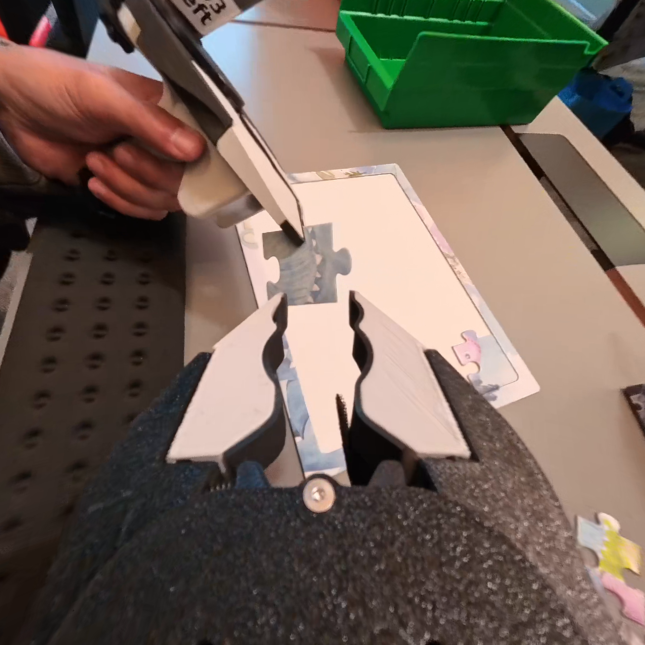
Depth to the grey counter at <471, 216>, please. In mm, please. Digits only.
326
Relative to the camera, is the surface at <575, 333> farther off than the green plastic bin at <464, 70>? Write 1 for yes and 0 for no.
0
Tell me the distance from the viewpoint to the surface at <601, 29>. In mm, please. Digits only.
1501
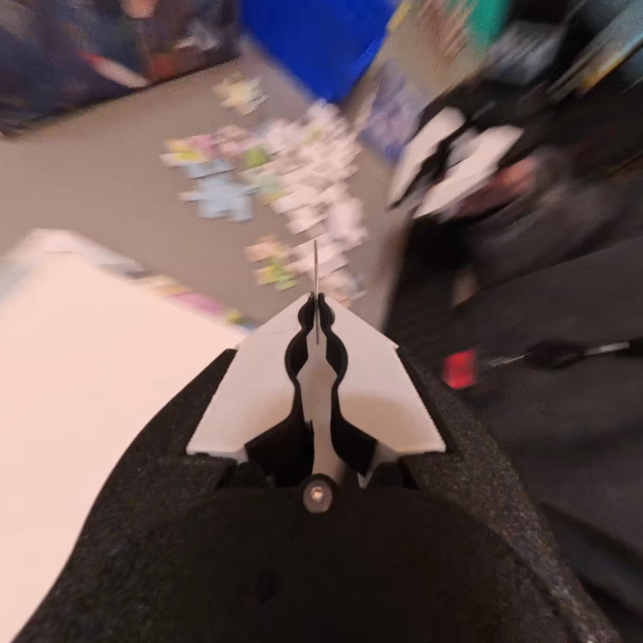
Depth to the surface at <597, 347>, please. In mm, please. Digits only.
256
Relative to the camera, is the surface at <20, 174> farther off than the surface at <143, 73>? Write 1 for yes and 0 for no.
0
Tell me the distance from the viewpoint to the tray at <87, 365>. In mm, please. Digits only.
199
